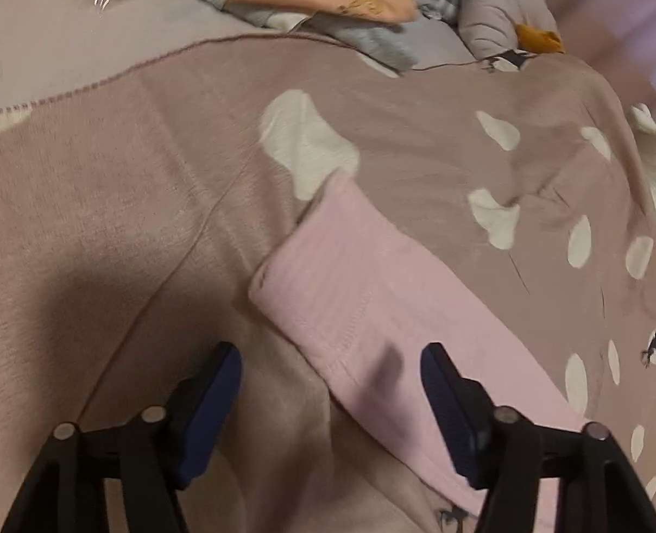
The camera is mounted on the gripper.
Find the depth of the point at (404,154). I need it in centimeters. 21.9
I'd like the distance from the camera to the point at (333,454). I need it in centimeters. 11.4
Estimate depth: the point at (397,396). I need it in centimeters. 14.1
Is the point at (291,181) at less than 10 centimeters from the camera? no
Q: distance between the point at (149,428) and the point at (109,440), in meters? 0.014
